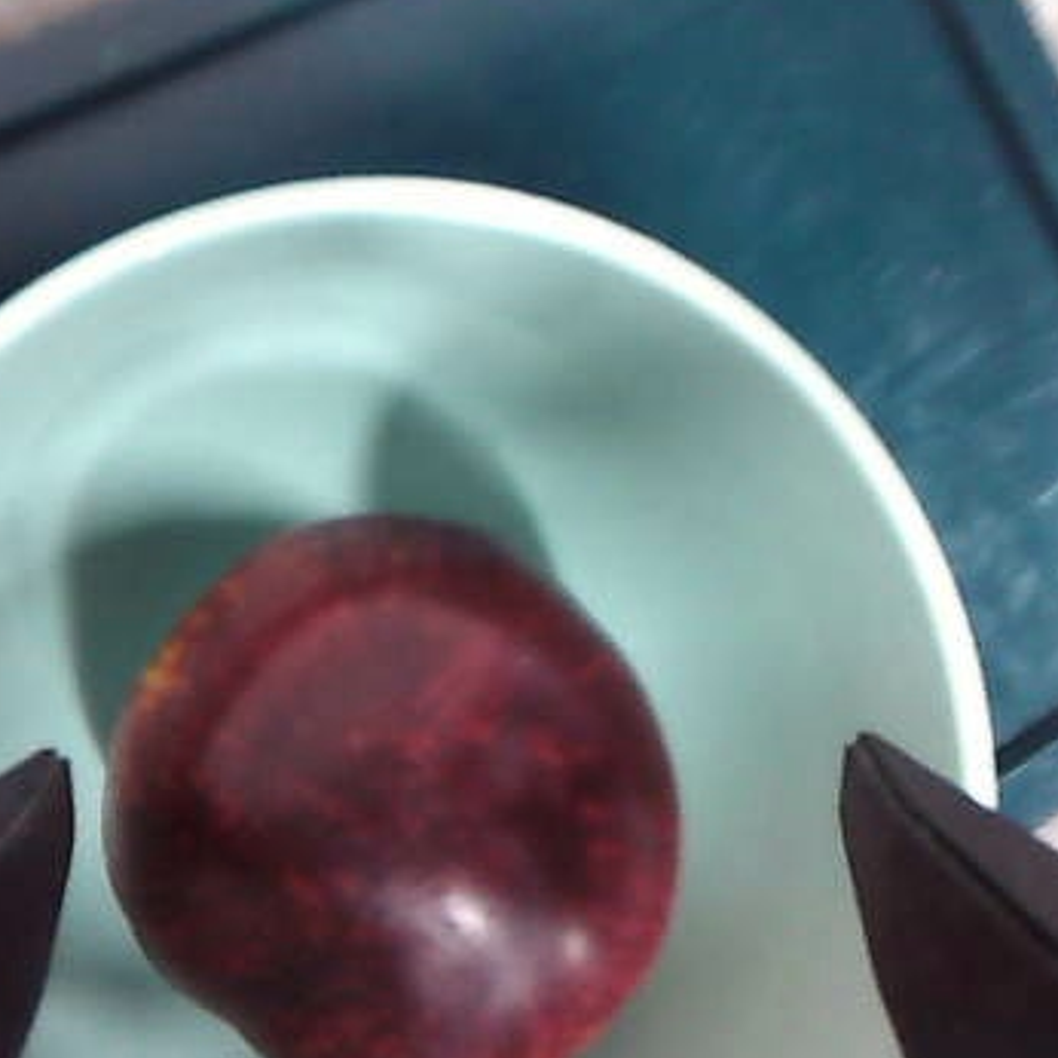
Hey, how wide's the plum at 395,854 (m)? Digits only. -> 0.060
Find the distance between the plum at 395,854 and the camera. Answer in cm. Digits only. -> 12.9
